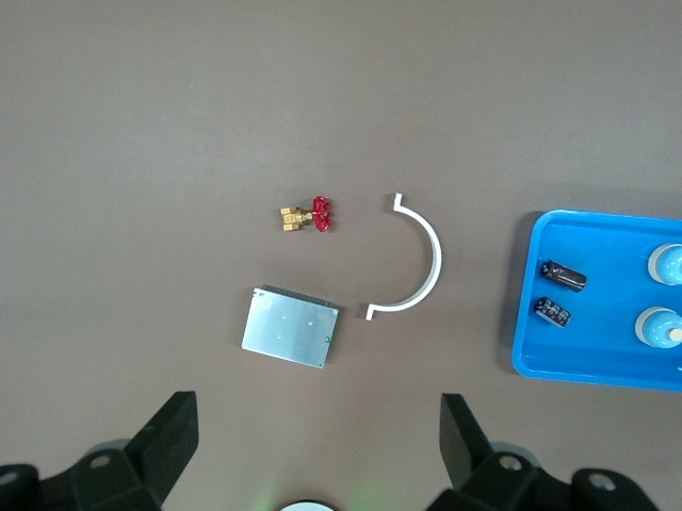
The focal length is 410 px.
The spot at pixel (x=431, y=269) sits 0.65 m from the camera.
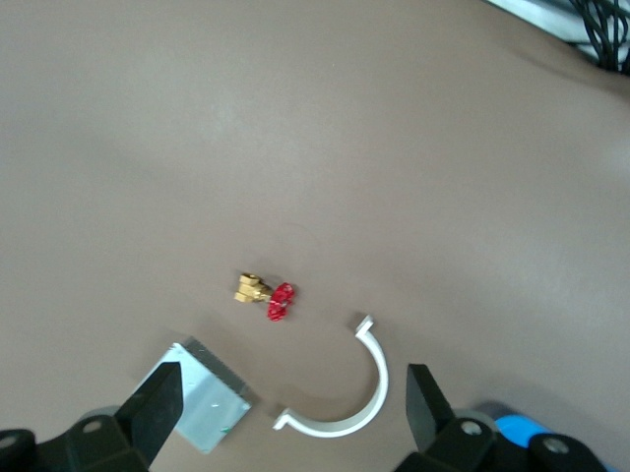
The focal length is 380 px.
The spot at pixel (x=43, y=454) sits 0.10 m from the camera.
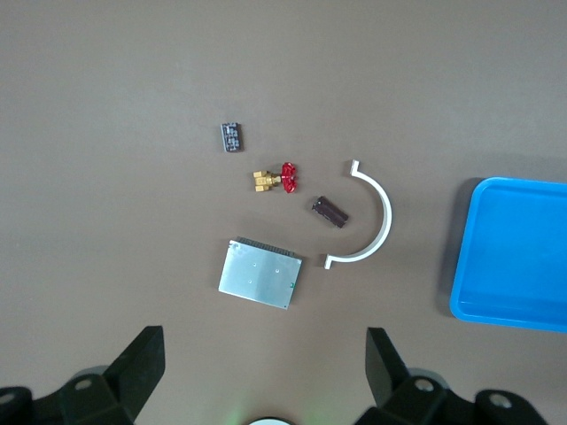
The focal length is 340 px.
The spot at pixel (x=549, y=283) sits 0.63 m from the camera.
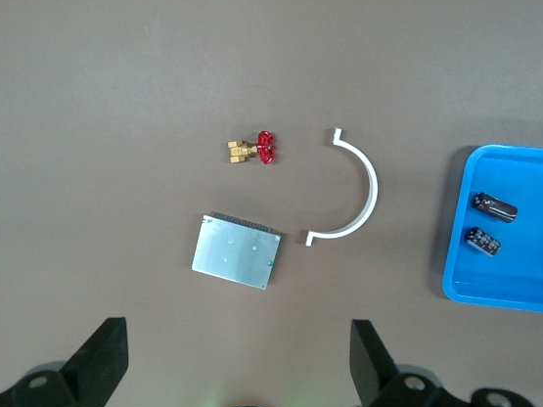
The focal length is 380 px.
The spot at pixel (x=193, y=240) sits 0.67 m from the camera.
